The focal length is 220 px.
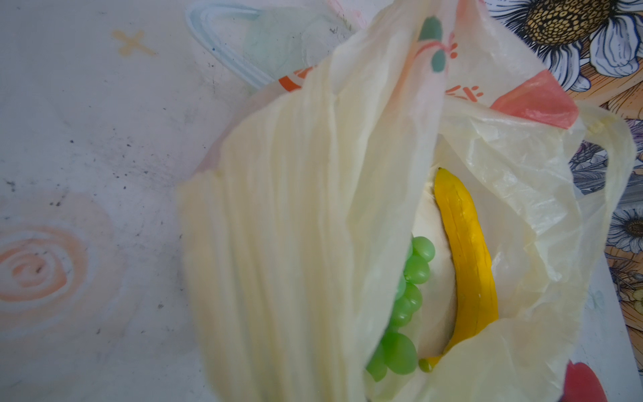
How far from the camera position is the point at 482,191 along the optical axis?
0.760 ft

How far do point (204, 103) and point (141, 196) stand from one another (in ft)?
0.24

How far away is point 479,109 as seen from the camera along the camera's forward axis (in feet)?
0.58

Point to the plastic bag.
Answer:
(295, 208)

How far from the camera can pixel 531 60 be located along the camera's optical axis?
14.8 cm

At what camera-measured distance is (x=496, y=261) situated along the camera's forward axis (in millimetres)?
232

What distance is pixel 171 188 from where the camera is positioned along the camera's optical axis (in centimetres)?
13.9

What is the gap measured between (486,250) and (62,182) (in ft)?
1.08

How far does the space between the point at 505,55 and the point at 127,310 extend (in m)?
0.26

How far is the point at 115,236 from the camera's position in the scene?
12.0 cm

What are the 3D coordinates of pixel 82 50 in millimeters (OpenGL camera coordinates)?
(-139, 81, -136)

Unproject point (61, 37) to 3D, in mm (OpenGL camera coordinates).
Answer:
(-148, 86, -132)

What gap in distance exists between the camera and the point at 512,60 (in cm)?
14.7

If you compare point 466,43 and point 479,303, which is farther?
point 479,303

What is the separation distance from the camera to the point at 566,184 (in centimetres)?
18.8

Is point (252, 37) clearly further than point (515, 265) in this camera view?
No

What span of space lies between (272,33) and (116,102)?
0.468 feet

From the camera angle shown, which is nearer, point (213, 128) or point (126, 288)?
point (126, 288)
